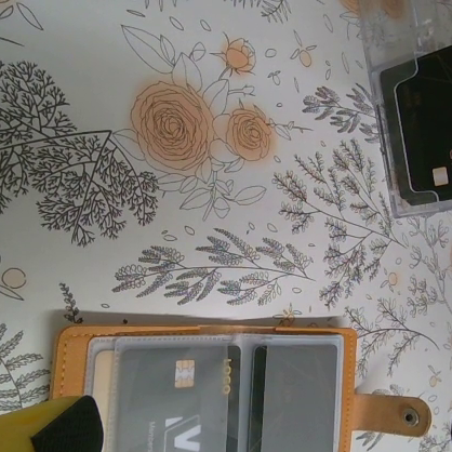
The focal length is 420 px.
**Question:** Explaining to a person looking back at the camera: is the grey card at [172, 433] on their right or left relative to the dark card at [291, 433]?
**Answer:** Right

**Question:** After rotating the image 360 degrees, does the grey card at [172, 433] appear to the left of the dark card at [291, 433]?
**Answer:** Yes

